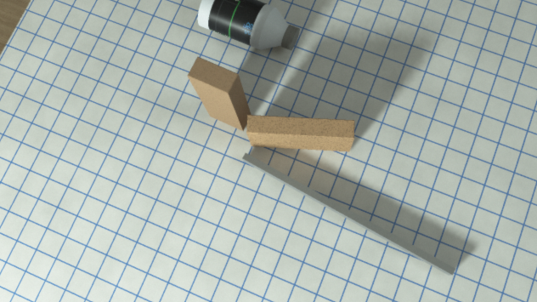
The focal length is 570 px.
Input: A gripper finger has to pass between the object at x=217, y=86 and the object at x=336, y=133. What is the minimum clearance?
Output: 1.0 centimeters
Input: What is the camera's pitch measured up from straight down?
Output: 13 deg
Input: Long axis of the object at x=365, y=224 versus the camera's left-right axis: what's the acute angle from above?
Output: 30 deg
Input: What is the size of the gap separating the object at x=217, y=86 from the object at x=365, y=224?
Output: 3.2 centimeters
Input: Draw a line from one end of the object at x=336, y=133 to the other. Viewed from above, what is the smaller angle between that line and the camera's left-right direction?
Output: 4 deg
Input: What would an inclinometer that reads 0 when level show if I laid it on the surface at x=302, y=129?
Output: 0 deg
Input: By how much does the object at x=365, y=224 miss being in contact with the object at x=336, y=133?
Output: 1.3 centimeters
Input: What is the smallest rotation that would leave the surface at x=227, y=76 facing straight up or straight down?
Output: 0 deg
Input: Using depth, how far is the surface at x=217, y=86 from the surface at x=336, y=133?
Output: 15.5 centimeters
